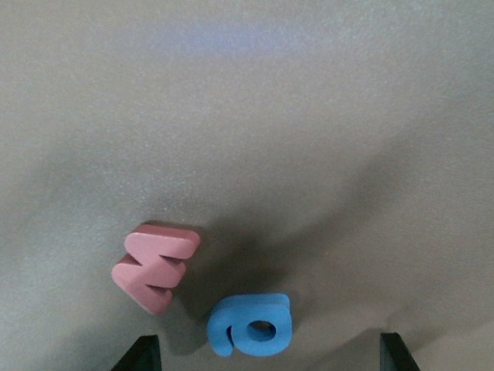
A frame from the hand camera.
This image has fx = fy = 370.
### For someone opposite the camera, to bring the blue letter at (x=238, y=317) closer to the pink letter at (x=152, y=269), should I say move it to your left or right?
Right.

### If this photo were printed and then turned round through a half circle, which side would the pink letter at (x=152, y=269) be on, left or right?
Right.

